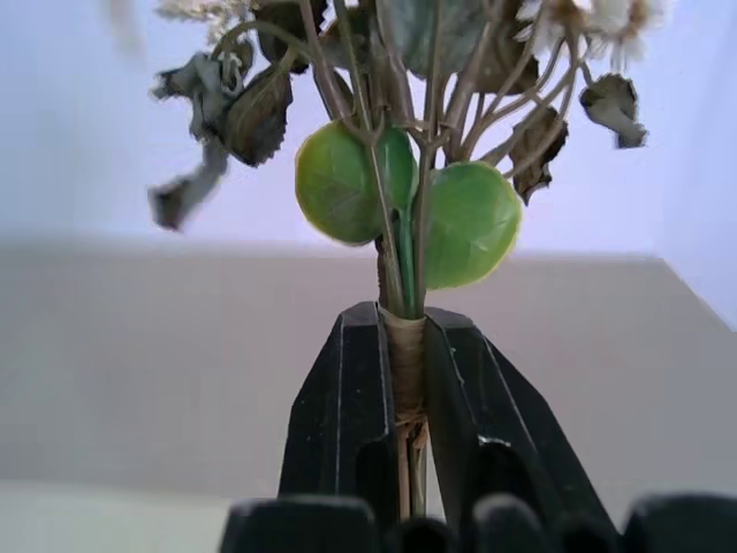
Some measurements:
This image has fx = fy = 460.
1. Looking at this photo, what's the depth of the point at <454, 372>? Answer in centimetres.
~7.2 centimeters.
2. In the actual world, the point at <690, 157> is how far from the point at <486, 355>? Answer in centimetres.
~60.3 centimeters.
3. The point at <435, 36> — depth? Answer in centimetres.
~8.8 centimeters.
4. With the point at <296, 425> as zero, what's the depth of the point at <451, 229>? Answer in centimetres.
~3.0 centimeters.
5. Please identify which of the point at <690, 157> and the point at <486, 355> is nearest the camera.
The point at <486, 355>.
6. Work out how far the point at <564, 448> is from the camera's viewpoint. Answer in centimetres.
~6.3 centimeters.
